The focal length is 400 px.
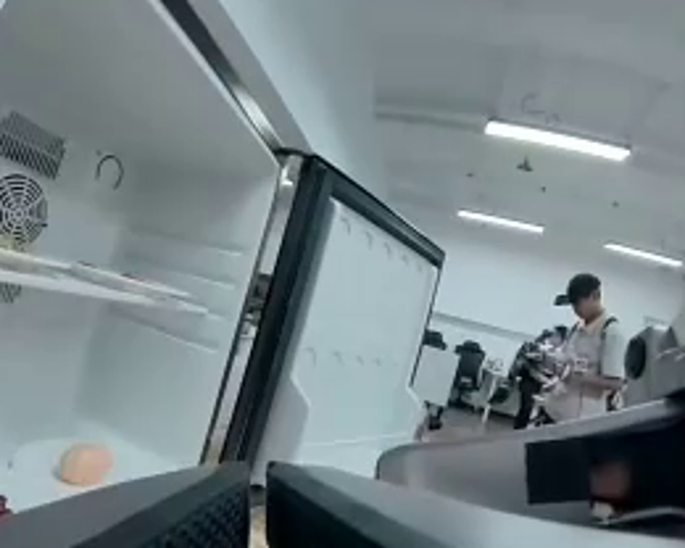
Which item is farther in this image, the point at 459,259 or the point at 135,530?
the point at 459,259

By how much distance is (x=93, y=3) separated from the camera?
192 mm

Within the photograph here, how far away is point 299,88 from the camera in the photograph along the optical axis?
2.396 m

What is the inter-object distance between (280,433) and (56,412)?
297mm

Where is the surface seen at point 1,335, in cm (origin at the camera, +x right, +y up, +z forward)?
(-36.4, -7.1, 33.0)

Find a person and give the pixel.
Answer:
(580, 338)

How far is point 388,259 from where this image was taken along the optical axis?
641 mm

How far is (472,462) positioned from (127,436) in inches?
18.45

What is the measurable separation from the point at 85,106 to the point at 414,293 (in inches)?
23.05

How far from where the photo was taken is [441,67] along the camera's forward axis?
3636 mm

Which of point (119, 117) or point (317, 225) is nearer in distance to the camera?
point (119, 117)

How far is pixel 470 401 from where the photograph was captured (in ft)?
20.450

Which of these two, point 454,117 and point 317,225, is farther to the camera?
point 454,117

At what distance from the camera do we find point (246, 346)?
46.8 cm

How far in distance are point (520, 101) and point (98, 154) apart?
170.59 inches

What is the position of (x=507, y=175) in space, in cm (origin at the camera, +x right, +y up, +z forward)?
(223.6, 130.2, 527.5)

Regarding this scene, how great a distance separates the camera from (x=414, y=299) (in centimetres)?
72.1

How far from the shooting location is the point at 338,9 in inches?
106.63
